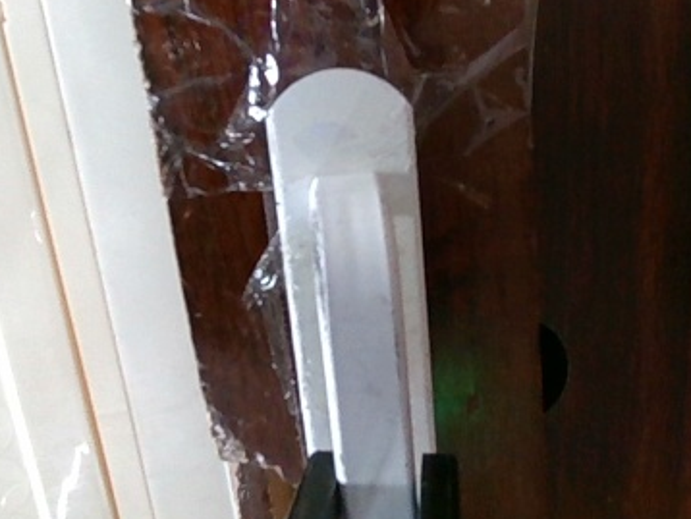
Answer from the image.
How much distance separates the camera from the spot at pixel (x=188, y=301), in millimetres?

Looks like 171 millimetres.

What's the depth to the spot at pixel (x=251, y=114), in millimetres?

156 millimetres or so.

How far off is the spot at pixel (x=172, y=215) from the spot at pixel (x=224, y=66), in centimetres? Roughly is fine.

Straight line: 3 centimetres.

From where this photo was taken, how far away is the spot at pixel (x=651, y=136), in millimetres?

Somewhere near 222 millimetres.

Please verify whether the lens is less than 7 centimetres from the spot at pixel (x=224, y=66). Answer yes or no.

No

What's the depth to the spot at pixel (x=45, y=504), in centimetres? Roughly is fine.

It's 27 centimetres away.

